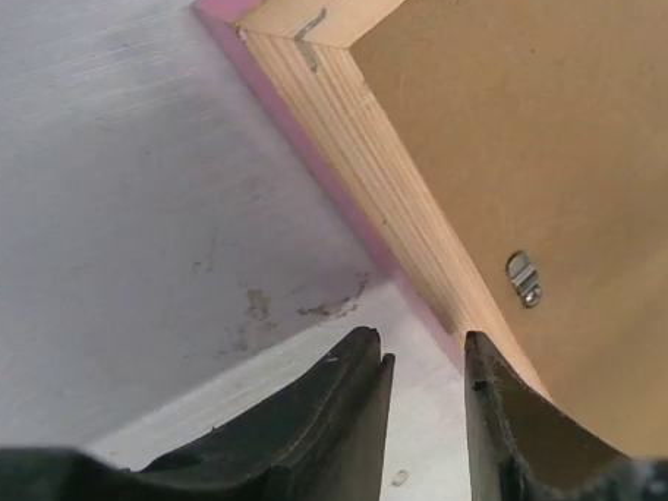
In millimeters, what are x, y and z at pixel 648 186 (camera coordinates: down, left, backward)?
(-21, -101, -190)

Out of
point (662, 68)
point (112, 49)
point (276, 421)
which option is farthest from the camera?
point (662, 68)

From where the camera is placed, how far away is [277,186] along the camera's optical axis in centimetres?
13.9

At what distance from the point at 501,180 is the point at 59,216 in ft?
0.316

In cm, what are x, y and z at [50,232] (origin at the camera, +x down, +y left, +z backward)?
(-0.3, 4.9, -12.2)

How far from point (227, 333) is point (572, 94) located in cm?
10.3

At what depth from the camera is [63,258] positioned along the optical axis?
125 mm

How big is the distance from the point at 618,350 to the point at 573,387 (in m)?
0.025

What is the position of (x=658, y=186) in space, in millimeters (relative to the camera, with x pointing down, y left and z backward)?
(-21, -106, -193)

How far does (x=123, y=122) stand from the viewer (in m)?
0.120

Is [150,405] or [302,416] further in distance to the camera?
[150,405]

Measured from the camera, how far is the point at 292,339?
0.519 feet

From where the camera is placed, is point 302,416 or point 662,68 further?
point 662,68

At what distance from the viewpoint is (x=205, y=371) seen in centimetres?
15.0

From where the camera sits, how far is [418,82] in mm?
131

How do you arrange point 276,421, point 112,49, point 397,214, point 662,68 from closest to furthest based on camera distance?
point 276,421
point 112,49
point 397,214
point 662,68

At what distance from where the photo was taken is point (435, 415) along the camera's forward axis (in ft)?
0.649

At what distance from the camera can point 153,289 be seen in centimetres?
13.6

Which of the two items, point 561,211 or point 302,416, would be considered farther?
point 561,211

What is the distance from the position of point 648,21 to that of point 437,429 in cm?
13.7

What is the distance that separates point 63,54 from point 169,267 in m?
0.044

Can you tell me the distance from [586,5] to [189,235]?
4.19 inches

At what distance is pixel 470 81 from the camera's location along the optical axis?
0.138 meters
